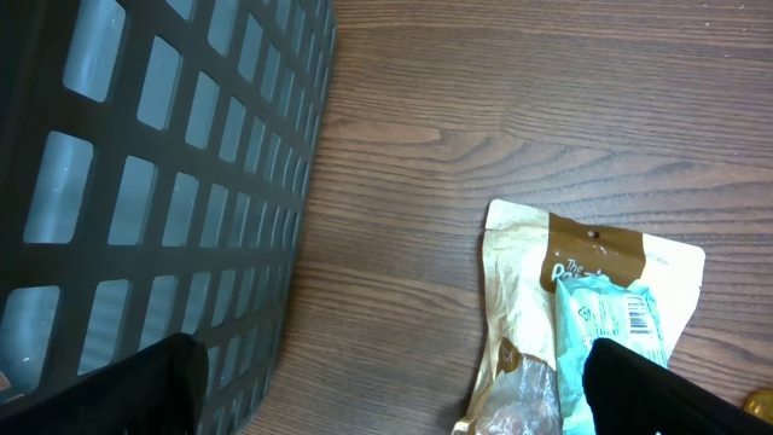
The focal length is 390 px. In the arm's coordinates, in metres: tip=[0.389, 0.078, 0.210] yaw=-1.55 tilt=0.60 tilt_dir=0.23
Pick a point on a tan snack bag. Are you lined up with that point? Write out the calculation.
Tan snack bag: at (544, 248)
Going straight down, the gripper lands at: (424, 296)
Offset right in the picture ≈ 0.085 m
Offset up in the picture ≈ 0.036 m
Picture right, in the arm's axes = (cos(yaw), sin(yaw)) = (cos(-1.55), sin(-1.55)) = (0.021, -1.000)
Picture up, in the arm's axes = (-sin(yaw), cos(yaw)) = (1.000, 0.021)
Move = offset right * picture right + offset up * picture up = 0.085 * (0.021, -1.000) + 0.036 * (1.000, 0.021) = (0.038, -0.084) m
Target = tip + move = (0.389, 0.078) + (0.038, -0.084) = (0.427, -0.006) m
Length of the move = sqrt(0.038^2 + (-0.084)^2) = 0.092 m
Lined up (within 0.02 m)? 0.092 >= 0.02, so no
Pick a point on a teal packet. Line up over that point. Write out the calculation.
Teal packet: at (605, 309)
Going straight down, the gripper lands at: (424, 296)
Offset right in the picture ≈ 0.116 m
Offset up in the picture ≈ -0.003 m
Picture right, in the arm's axes = (cos(yaw), sin(yaw)) = (cos(-1.55), sin(-1.55)) = (0.021, -1.000)
Picture up, in the arm's axes = (-sin(yaw), cos(yaw)) = (1.000, 0.021)
Move = offset right * picture right + offset up * picture up = 0.116 * (0.021, -1.000) + (-0.003) * (1.000, 0.021) = (-0.001, -0.116) m
Target = tip + move = (0.389, 0.078) + (-0.001, -0.116) = (0.388, -0.038) m
Length of the move = sqrt((-0.001)^2 + (-0.116)^2) = 0.116 m
Already lined up (within 0.02 m)? 0.116 >= 0.02, so no
